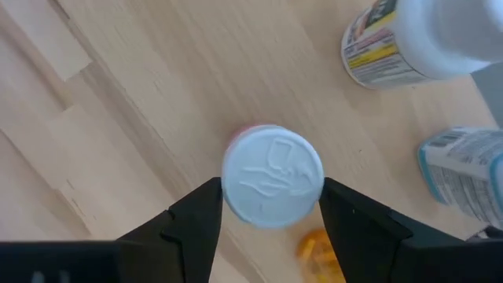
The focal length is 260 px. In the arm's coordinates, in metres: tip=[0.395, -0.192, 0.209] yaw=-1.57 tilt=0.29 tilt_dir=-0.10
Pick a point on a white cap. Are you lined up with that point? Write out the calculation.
White cap: pixel (273, 177)
Spot straight below the gripper: (273, 186)
Offset right in the picture ≈ -0.002 m
Offset up in the picture ≈ 0.007 m
Picture right, in the arm's axes = (cos(yaw), sin(yaw)) = (cos(-1.57), sin(-1.57)) = (0.001, -1.000)
Picture up, in the arm's axes = (-sin(yaw), cos(yaw)) = (1.000, 0.001)
Move = offset right · picture right + offset up · picture up = -0.002 · (0.001, -1.000) + 0.007 · (1.000, 0.001) = (0.007, 0.002) m
Target = tip + move = (0.395, -0.192) + (0.007, 0.002) = (0.402, -0.190) m
Distance to move = √(0.007² + 0.002²) = 0.007 m
Lined up (within 0.02 m)? 0.007 < 0.02, so yes
